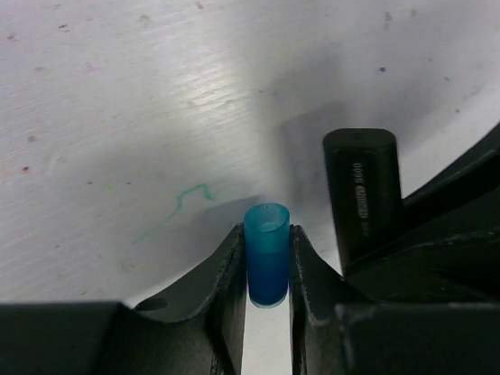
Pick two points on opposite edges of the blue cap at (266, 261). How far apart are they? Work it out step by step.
True size: about 4.0 cm
Edges: (266, 203), (266, 307)
Apparent size = 307 - 203 = 104 px
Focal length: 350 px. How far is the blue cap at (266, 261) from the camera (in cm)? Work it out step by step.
Distance = focal length * true size / apparent size = 350 * 4.0 / 104 = 13.5 cm
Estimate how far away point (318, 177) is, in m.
0.164
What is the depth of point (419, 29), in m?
0.159
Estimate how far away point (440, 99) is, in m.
0.186
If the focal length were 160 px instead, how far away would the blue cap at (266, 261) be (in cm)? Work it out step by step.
Distance = focal length * true size / apparent size = 160 * 4.0 / 104 = 6.2 cm
